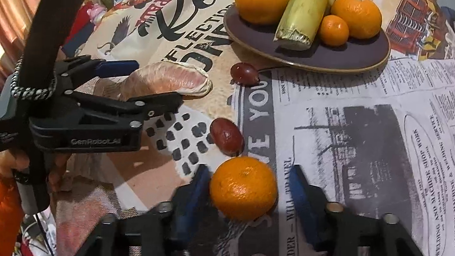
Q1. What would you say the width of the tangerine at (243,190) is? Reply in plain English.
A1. 0.037 metres

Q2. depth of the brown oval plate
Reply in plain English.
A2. The brown oval plate sits about 0.164 metres away.

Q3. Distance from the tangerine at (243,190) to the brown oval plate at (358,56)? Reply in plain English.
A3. Just about 0.165 metres.

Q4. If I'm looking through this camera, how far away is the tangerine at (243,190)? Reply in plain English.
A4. Maybe 0.095 metres.

